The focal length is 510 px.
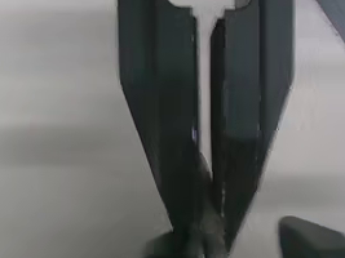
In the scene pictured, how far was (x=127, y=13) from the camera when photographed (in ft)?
0.328

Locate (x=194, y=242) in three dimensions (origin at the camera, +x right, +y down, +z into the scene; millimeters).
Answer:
(4, 19, 85)

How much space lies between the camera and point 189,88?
9.8 centimetres

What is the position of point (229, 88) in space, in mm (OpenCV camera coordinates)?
(11, -7, 96)

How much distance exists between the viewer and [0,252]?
139 millimetres

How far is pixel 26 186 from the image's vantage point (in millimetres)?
158

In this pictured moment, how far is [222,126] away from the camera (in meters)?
0.097

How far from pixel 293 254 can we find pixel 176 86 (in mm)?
38

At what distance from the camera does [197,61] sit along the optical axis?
0.100 m

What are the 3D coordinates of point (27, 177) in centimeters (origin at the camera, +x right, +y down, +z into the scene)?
(-4.5, 1.5, 16.1)

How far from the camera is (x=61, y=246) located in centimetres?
14.1

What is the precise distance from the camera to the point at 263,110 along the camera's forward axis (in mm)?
98

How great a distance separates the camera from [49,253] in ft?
0.456
